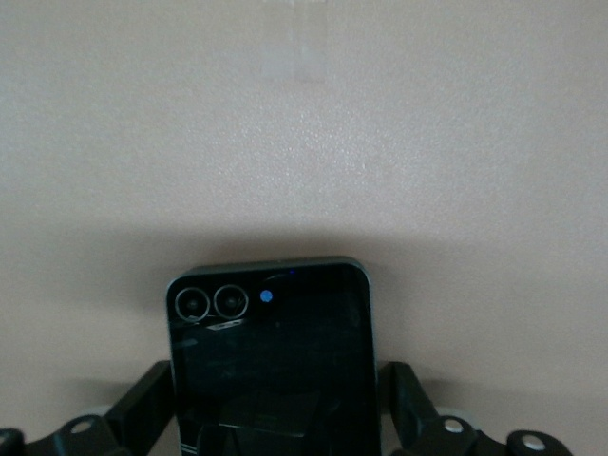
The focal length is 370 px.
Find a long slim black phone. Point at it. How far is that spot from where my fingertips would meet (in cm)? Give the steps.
Where the fingertips would meet: pixel (283, 371), depth ≈ 16.4 cm
Long slim black phone: pixel (273, 361), depth ≈ 12.5 cm
Forward = object depth - fingertip depth = 12.5 - 16.4 = -3.9 cm
Right of the fingertips ≈ -0.1 cm
Down from the fingertips ≈ -1.8 cm
Distance = √(forward² + right² + down²) = √((-3.9)² + (-0.1)² + (-1.8)²) = 4.3 cm
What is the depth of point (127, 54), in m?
0.131
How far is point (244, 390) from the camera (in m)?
0.125
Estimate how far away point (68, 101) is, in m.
0.132
